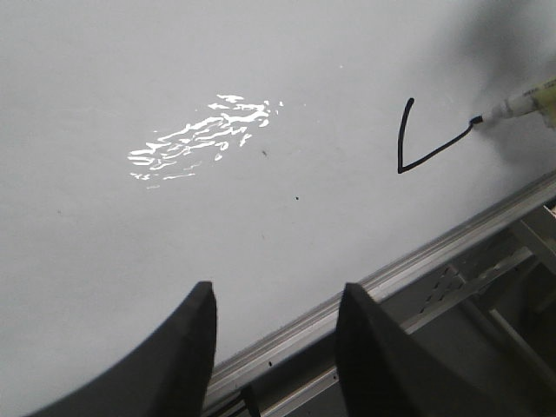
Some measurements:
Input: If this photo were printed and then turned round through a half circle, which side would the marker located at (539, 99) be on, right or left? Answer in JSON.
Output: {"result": "left"}
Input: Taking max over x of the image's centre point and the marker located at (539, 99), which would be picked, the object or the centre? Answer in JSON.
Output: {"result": "the object"}
